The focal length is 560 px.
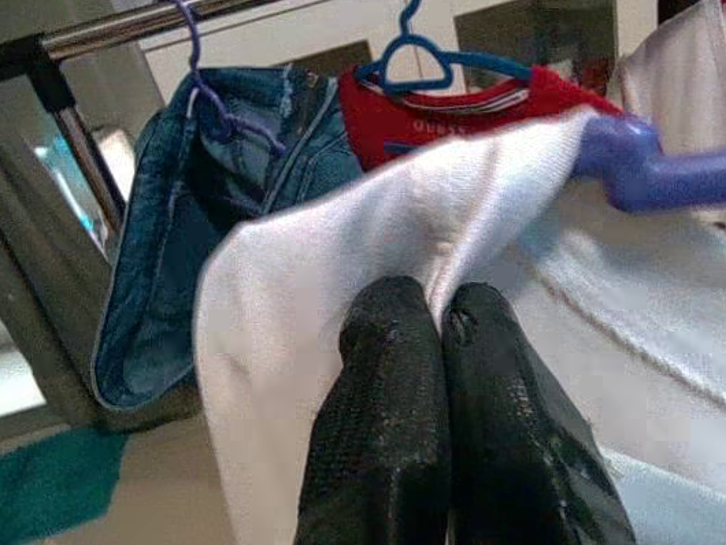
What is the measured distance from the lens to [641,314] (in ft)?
0.371

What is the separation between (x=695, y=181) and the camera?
100 millimetres

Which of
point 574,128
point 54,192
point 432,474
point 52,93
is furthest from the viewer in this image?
point 54,192

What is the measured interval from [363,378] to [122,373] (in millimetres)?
402

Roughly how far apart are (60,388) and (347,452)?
1.296 meters

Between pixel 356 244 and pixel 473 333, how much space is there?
0.033 m

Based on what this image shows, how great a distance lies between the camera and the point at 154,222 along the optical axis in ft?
1.370

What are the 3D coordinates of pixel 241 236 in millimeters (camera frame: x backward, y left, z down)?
(-115, 25, -7)

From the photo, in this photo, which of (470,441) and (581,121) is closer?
(470,441)

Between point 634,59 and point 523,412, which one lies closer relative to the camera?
point 523,412

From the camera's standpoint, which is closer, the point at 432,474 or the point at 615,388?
the point at 432,474

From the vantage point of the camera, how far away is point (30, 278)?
107.1 cm

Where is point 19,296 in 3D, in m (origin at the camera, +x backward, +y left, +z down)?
(-1.064, 0.642, 0.045)

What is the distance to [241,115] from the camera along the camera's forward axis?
41.0 cm

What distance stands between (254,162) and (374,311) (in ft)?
1.145

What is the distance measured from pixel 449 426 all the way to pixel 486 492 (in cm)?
1.0

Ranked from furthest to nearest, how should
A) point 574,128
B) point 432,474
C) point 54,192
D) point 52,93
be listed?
point 54,192 → point 52,93 → point 574,128 → point 432,474

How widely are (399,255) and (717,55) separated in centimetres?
47.0

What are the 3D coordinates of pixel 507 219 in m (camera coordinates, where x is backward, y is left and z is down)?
(-0.097, -0.025, -0.009)

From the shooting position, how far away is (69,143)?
0.412 metres

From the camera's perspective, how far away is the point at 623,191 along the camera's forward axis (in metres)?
0.099

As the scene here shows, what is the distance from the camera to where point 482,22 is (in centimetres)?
76.2

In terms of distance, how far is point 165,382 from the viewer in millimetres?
422
